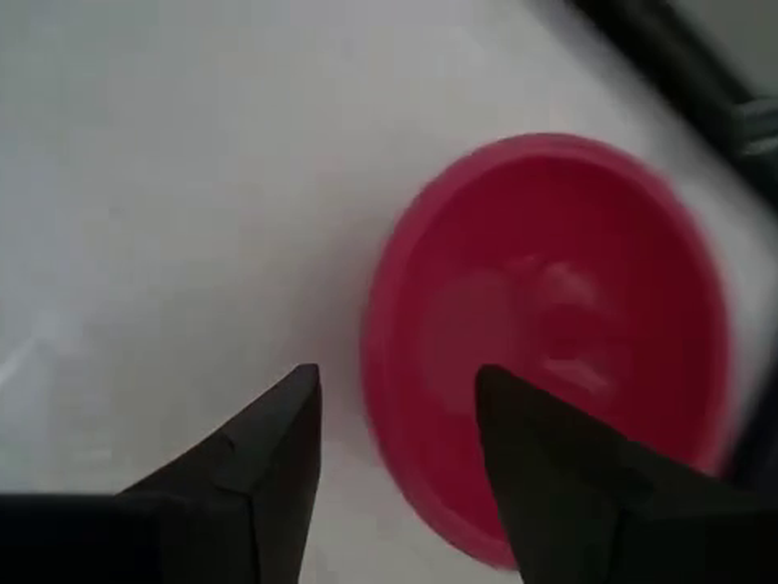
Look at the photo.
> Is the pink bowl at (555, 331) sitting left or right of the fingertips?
right
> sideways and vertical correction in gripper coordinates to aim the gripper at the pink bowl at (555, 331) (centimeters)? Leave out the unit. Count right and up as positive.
6.3, -2.1
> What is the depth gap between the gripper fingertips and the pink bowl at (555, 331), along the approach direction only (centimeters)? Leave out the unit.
7.3
